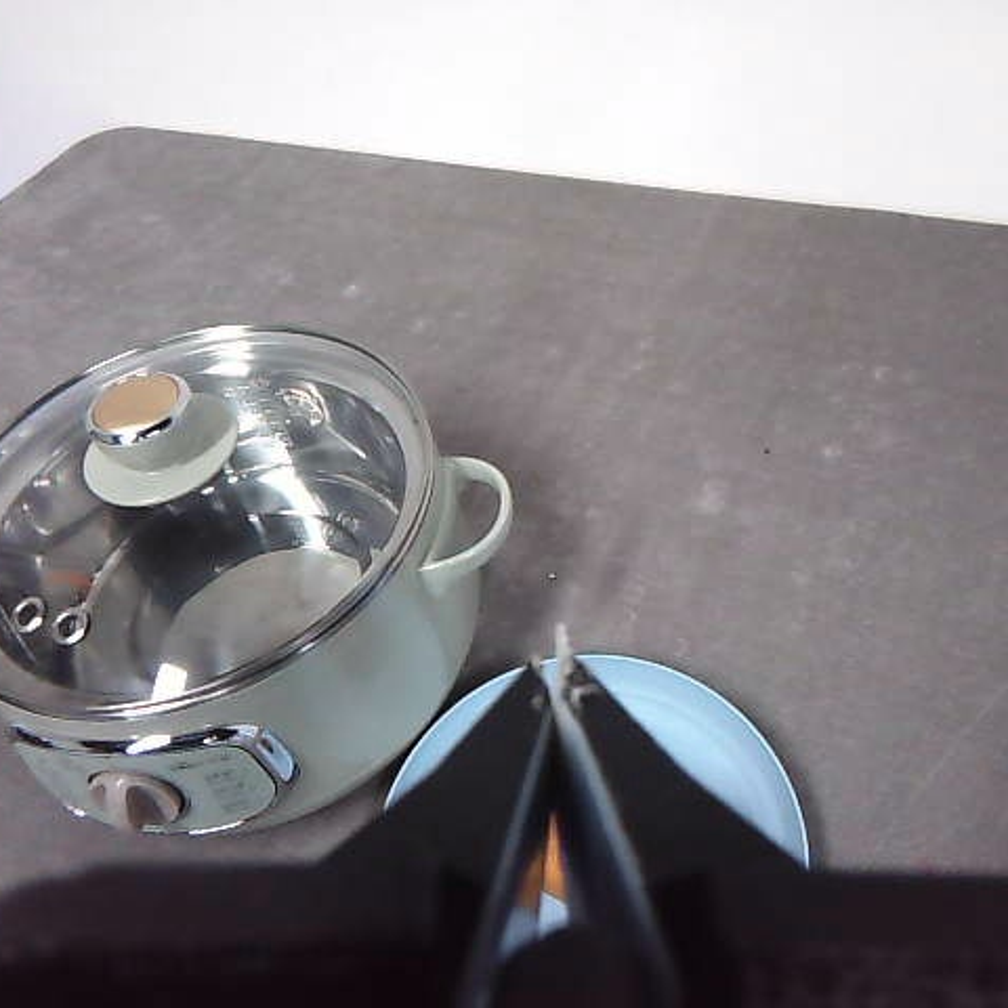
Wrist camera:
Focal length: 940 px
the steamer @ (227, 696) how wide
about 22.9 centimeters
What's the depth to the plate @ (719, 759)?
about 47.4 centimeters
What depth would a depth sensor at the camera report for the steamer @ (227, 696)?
about 38.2 centimeters
